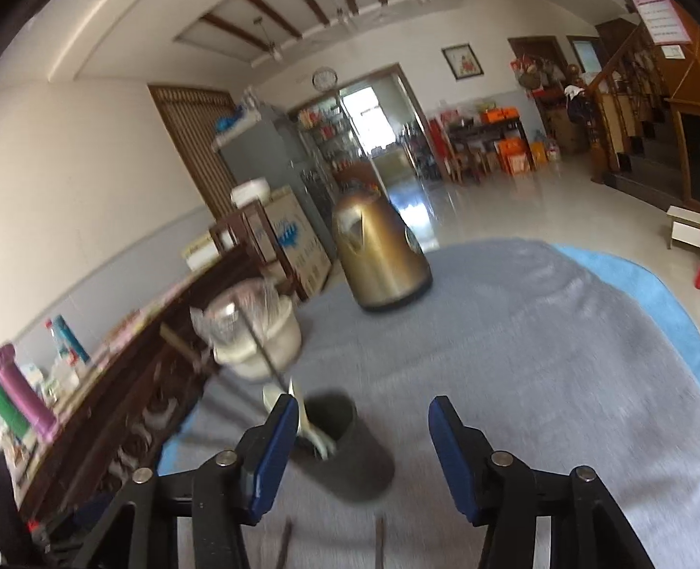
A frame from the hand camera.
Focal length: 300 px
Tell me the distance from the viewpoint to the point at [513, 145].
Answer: 3.182 m from the camera.
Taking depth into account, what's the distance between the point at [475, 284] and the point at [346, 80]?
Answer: Around 4.424 m.
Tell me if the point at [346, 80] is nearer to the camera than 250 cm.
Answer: No.
